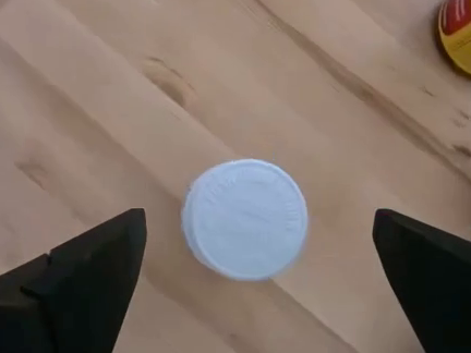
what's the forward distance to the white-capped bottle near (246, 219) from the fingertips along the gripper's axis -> 14 millimetres.
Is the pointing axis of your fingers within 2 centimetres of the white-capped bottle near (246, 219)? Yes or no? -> Yes.
